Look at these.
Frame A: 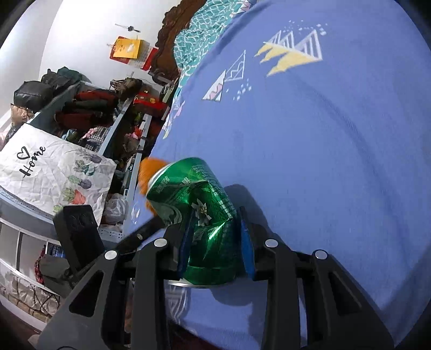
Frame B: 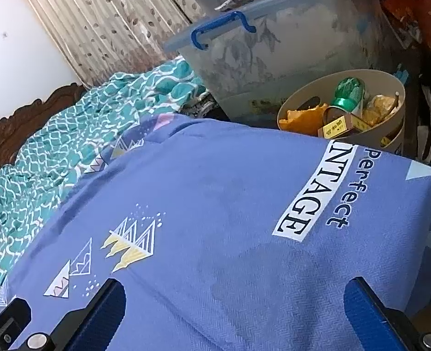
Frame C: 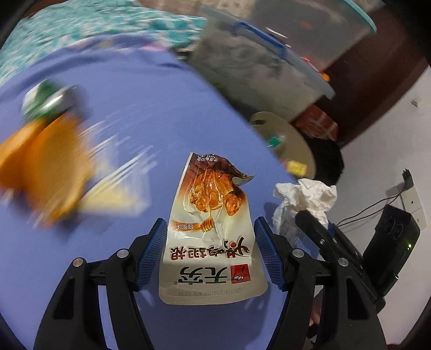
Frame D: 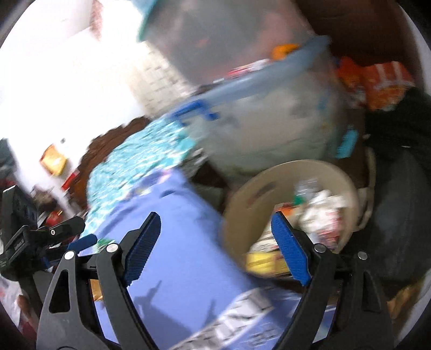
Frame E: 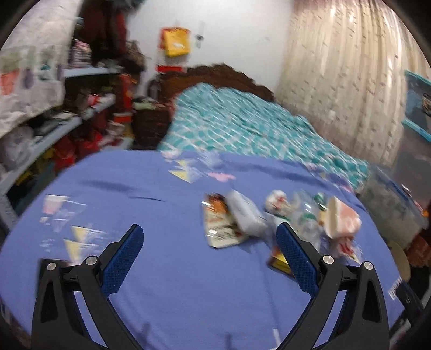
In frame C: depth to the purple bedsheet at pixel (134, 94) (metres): 0.223
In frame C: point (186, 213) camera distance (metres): 0.122
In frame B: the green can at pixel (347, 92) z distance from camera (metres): 0.376
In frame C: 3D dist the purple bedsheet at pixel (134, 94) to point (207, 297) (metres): 0.284
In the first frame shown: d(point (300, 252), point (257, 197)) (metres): 0.059
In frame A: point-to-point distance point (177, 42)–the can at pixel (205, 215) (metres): 2.192
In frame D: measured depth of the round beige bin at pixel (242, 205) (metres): 0.320
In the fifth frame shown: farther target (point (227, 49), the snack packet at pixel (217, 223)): point (227, 49)
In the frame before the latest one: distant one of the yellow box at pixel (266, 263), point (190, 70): point (190, 70)
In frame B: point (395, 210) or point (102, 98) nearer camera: point (395, 210)
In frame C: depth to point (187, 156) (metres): 0.206
